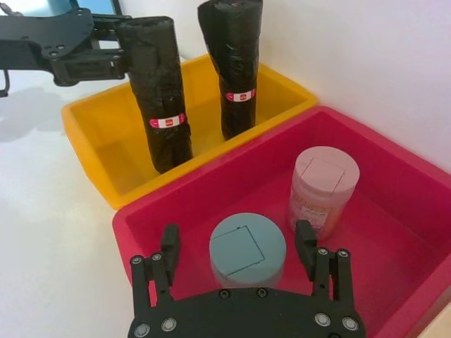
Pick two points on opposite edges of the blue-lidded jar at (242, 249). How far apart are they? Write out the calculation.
Physical span ≈ 4.7 cm
Edges: (209, 249), (285, 249)
Apparent span = 285 - 209 = 76 px
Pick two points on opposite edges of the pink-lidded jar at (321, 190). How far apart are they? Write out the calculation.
Physical span ≈ 4.5 cm
Edges: (293, 177), (346, 202)
Apparent span = sqrt((346 - 293)^2 + (202 - 177)^2) = 59 px
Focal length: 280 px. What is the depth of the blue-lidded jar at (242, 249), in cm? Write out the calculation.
Depth = focal length * physical span / apparent span = 280 * 4.7 / 76 = 17.3 cm
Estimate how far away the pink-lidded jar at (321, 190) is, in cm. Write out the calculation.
Depth = focal length * physical span / apparent span = 280 * 4.5 / 59 = 21.4 cm
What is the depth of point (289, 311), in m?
0.103
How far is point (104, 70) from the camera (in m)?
0.212
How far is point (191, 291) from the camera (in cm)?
23.9
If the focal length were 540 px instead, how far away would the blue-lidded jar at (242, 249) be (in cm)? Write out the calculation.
Depth = focal length * physical span / apparent span = 540 * 4.7 / 76 = 33.4 cm
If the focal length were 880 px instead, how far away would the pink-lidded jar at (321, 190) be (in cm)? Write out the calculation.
Depth = focal length * physical span / apparent span = 880 * 4.5 / 59 = 67.1 cm
